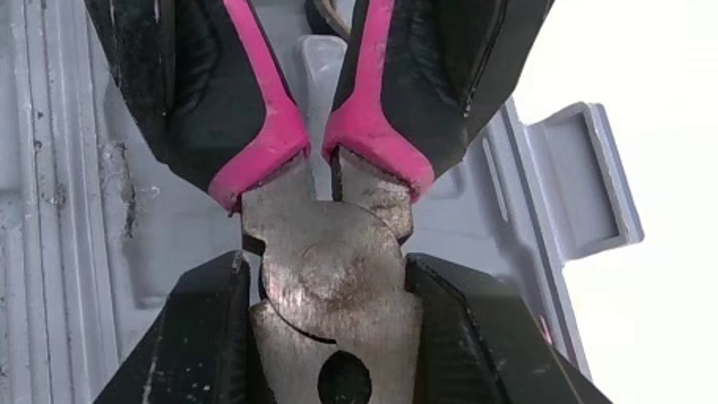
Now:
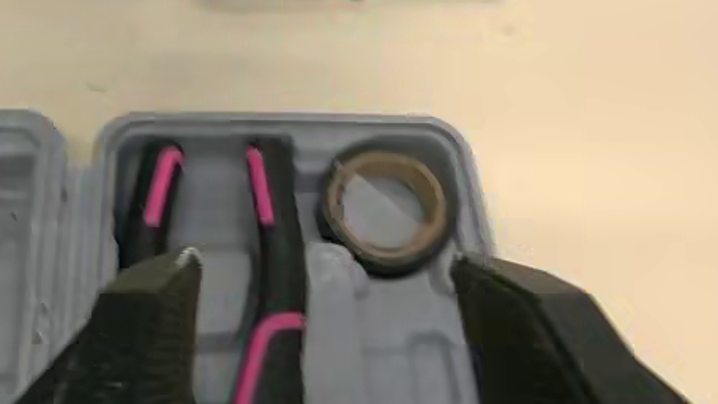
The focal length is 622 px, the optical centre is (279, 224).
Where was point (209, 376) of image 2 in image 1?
hidden
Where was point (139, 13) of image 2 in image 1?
out of view
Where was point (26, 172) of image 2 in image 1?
out of view
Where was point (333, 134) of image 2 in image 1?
out of view
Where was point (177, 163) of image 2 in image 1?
out of view
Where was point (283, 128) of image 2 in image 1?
out of view
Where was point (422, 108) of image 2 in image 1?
out of view
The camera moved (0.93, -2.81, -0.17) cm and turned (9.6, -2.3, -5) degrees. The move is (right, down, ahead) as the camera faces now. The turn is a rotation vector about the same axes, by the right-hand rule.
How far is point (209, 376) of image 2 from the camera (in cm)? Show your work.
Match in image 1: hidden, so can't triangulate
Depth ≈ 17.5 cm
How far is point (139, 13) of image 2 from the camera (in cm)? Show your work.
Match in image 1: out of view, so can't triangulate
Depth ≈ 23.4 cm
